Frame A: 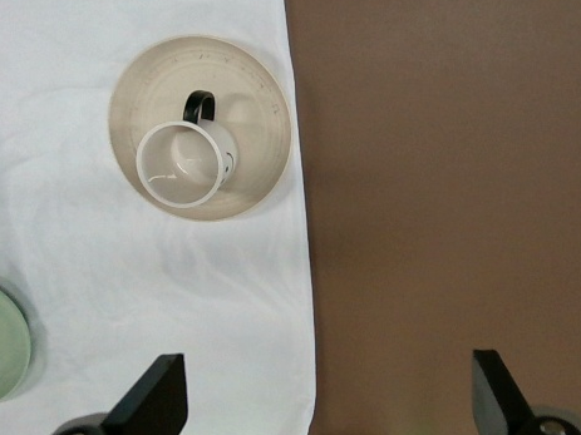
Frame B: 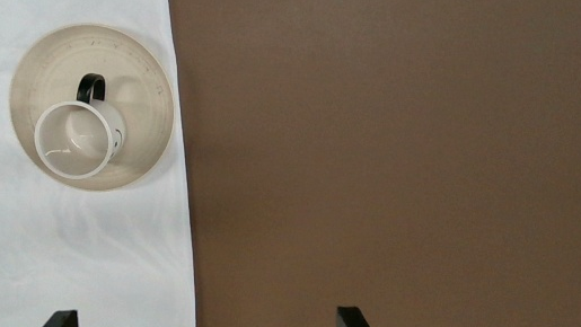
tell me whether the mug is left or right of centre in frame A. Left
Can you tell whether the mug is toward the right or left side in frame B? Left
